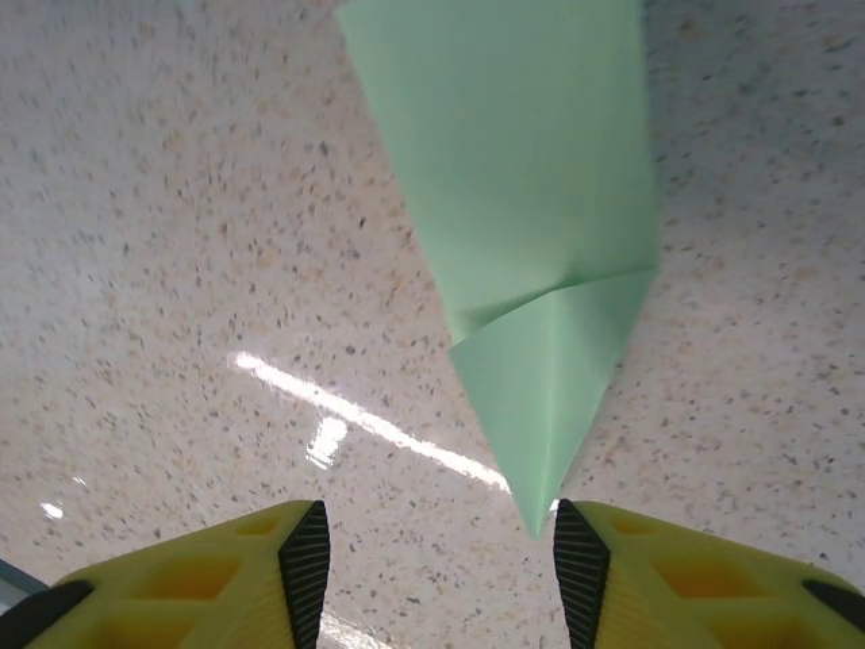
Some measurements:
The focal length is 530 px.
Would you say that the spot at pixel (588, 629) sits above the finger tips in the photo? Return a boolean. False
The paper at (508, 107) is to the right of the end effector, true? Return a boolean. True
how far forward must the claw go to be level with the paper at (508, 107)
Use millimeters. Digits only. 119
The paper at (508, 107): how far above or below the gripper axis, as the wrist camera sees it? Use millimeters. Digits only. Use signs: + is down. -61
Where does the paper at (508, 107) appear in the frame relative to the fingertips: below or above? Above
